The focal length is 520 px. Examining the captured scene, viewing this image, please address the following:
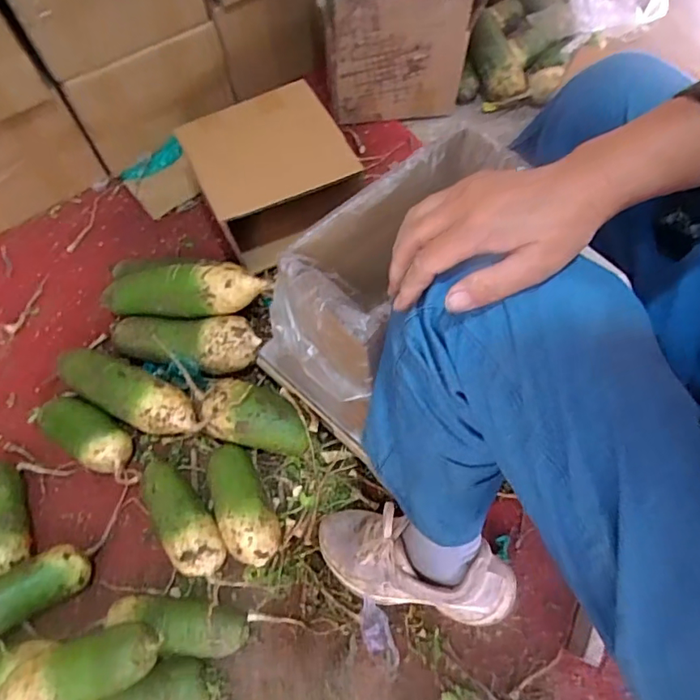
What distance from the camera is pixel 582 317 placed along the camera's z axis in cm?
32.8

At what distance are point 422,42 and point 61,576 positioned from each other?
999 millimetres

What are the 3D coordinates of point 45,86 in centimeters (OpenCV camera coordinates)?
(-52.2, -45.2, 89.2)

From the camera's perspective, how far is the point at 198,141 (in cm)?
89.3

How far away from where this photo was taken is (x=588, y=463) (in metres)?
0.303

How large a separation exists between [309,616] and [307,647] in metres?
0.035

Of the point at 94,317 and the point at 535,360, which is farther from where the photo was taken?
the point at 94,317

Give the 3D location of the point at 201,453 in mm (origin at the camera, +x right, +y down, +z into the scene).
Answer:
(-218, 152, 763)

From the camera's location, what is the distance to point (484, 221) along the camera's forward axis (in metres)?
0.305

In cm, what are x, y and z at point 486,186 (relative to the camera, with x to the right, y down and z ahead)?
(8.4, -10.1, 32.1)

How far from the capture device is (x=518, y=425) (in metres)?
0.333

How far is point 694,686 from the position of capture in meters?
0.273

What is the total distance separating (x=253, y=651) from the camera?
0.643 meters

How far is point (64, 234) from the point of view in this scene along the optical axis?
100.2 cm

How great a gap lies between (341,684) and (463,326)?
513mm

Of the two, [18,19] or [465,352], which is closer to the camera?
[465,352]

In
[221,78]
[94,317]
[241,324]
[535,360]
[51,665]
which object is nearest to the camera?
[535,360]

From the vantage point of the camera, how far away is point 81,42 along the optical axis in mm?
911

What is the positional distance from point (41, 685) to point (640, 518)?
23.50 inches

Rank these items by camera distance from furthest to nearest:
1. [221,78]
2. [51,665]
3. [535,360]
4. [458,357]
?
[221,78] → [51,665] → [458,357] → [535,360]

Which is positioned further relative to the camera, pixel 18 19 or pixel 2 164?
pixel 2 164

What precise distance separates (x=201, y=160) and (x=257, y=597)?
2.320 feet

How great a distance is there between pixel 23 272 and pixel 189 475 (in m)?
0.525
